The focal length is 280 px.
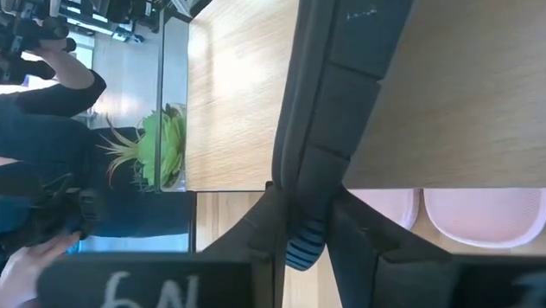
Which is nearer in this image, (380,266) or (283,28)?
(380,266)

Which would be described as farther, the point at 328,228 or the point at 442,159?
the point at 442,159

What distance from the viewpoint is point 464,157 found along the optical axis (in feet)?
0.390

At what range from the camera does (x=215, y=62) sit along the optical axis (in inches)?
11.53

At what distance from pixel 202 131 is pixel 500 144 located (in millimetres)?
254

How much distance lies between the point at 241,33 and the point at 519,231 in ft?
0.879

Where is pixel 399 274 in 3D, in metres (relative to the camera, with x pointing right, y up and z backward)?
(0.025, -0.024, -0.054)

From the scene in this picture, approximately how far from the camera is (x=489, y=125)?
11.3cm

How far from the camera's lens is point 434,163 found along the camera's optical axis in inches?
5.02

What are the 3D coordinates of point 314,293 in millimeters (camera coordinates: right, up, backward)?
(52, -175, -349)

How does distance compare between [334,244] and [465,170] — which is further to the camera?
[465,170]

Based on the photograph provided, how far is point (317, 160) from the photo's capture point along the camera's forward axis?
0.295 ft

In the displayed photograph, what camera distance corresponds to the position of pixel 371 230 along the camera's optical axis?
69 mm

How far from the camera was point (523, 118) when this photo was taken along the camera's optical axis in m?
0.105

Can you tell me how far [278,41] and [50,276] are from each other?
211 mm

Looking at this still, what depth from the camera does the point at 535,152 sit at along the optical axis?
0.333 ft

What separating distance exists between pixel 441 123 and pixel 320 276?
0.898 feet
